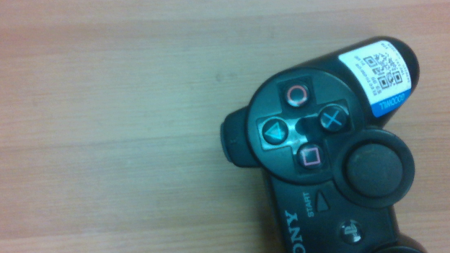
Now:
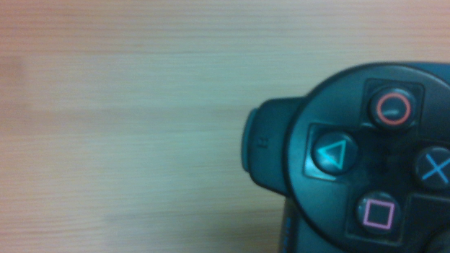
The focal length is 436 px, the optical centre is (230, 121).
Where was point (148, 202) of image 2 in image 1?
out of view
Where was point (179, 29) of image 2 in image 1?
out of view
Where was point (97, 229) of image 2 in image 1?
out of view
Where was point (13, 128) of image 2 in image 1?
out of view
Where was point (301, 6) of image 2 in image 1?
out of view
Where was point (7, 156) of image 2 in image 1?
out of view
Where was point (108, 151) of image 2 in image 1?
out of view
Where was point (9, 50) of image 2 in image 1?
out of view
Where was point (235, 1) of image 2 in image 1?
out of view
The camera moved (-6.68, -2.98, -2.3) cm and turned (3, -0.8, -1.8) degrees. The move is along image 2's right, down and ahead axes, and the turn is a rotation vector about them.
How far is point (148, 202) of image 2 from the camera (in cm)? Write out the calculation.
Same point in image 1: out of view, so can't triangulate
Depth by eye ≈ 22.3 cm
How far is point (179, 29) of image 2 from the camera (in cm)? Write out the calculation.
Same point in image 1: out of view, so can't triangulate
Depth by eye ≈ 23.3 cm
